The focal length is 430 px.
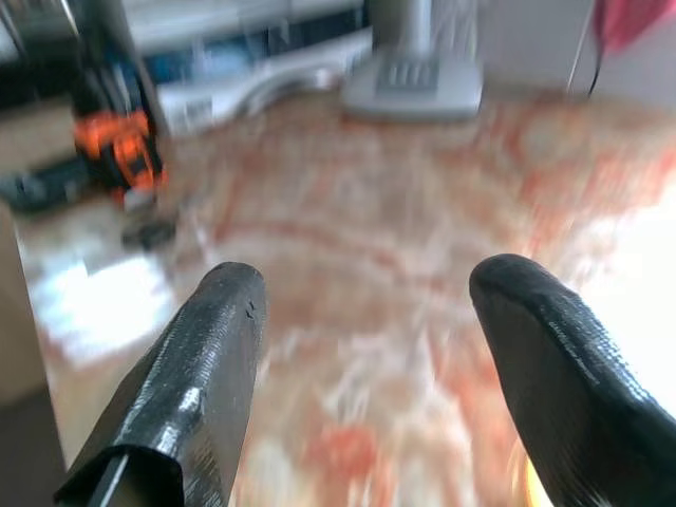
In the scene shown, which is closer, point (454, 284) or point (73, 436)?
point (73, 436)

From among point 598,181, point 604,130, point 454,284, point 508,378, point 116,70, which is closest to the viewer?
point 508,378

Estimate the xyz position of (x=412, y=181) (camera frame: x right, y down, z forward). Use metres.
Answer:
(0.087, -0.087, 0.531)

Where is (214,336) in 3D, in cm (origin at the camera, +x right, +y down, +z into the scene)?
(-2.1, 1.4, 7.0)

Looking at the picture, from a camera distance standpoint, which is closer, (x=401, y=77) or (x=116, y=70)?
(x=401, y=77)

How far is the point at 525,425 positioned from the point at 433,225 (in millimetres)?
389

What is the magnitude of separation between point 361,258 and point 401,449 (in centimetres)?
19.3

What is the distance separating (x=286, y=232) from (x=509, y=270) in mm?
386

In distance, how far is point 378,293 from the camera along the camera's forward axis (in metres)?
0.388

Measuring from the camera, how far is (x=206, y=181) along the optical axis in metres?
0.564

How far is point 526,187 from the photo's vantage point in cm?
50.7

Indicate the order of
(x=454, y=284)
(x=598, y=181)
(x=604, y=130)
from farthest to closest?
1. (x=604, y=130)
2. (x=598, y=181)
3. (x=454, y=284)

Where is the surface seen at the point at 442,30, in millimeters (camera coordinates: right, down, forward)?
(210, -467, 897)

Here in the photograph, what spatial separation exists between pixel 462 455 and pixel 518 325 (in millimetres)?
230

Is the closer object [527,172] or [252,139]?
[527,172]

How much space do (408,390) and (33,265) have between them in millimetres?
414

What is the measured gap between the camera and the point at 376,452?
0.279 metres

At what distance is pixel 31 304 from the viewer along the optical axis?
1.329ft

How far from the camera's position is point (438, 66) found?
2.302ft

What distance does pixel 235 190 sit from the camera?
0.540 meters

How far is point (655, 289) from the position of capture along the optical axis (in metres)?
0.372

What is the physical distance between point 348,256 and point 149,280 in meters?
0.199

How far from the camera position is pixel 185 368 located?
2.46 inches
